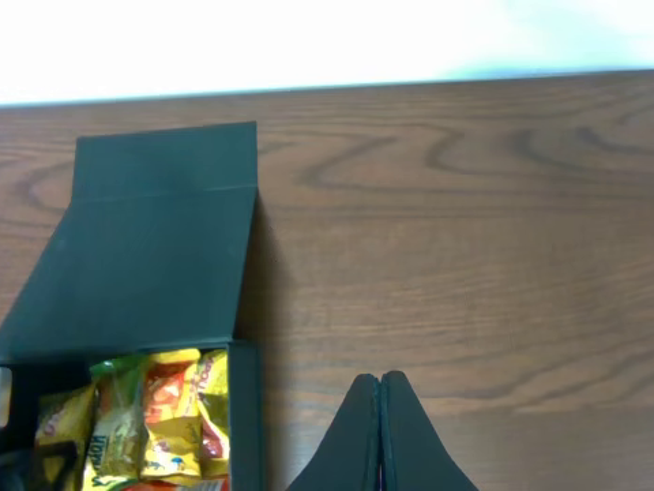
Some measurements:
| sideways and up-down end effector shift to the cracker packet at 67,408 | Left 0.26 m; down 0.21 m |
| vertical error from the gripper axis to the nut packet at 173,422, wrist view | Down 0.22 m |
| the lid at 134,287 lateral position vs fingertips | Left 0.21 m |
